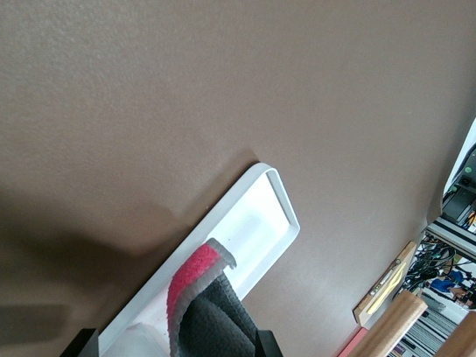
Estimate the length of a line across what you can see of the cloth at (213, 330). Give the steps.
True size ≈ 4.0 cm
Edge pixels: (170, 334), (255, 327)
Size in the image = √((255 - 170)² + (334 - 327)²) = 85 px
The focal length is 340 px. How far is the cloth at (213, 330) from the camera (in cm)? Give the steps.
Distance from the camera = focal length · true size / size in the image = 340 · 4.0 / 85 = 16.0 cm
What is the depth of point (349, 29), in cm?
17.9
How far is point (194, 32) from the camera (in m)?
0.119
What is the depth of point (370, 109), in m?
0.256
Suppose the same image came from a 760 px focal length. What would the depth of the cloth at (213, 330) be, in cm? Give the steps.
Distance from the camera = focal length · true size / size in the image = 760 · 4.0 / 85 = 35.8 cm
